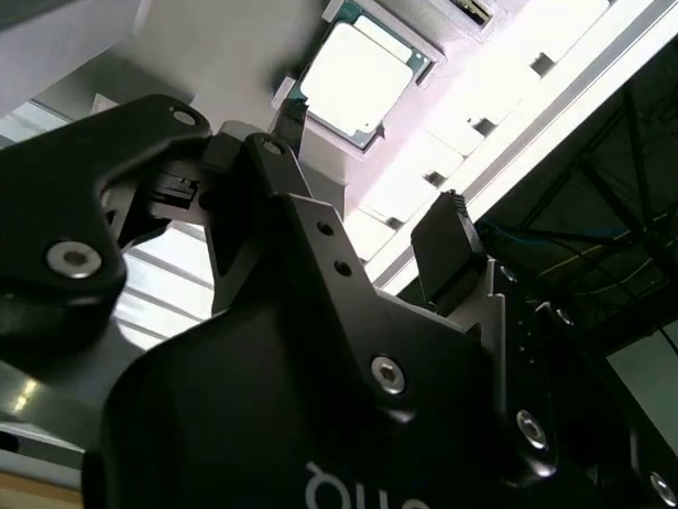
**Report the point-to-point distance between pixel 383,459 and the cpu seen at 352,79. (in centimeters) Digits only.**
17.7

**In terms of depth, which comes first from the camera: pixel 395,317 or the cpu seen at 352,79?**
pixel 395,317

**Find the distance between pixel 137,58 and the camera. (in centimeters) Digits only.**
21.0

